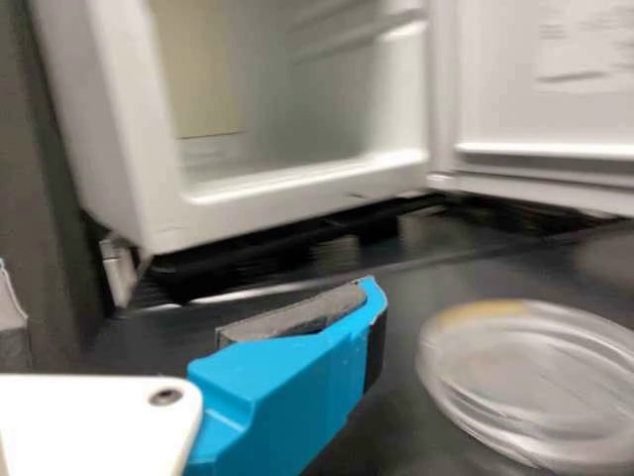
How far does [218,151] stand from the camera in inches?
25.53

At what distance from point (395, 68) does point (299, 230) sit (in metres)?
0.224

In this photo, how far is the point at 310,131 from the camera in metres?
0.683

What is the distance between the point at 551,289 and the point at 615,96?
0.141m

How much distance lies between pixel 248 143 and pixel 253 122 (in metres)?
0.032

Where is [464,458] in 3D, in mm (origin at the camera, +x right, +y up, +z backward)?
(56, -84, -168)

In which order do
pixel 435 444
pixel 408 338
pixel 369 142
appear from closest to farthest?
pixel 435 444, pixel 408 338, pixel 369 142

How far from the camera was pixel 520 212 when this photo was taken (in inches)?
20.25

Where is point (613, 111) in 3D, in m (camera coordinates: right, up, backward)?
(0.211, 0.086, -0.314)

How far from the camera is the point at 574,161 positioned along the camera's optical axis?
349 mm

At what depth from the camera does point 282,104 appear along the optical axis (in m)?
0.685

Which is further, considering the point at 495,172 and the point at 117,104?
the point at 495,172

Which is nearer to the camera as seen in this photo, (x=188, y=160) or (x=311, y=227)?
(x=311, y=227)

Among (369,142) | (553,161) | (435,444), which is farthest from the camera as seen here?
(369,142)

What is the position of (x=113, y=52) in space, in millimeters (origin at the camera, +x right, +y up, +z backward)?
(-131, 119, -292)

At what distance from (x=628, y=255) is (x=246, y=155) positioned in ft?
1.614

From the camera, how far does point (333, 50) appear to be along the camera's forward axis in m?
0.590

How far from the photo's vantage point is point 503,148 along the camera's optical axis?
41.6cm

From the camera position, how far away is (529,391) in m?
0.194

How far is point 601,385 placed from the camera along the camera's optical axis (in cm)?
19.1

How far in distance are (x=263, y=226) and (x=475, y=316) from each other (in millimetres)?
207

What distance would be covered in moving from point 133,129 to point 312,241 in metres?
0.191
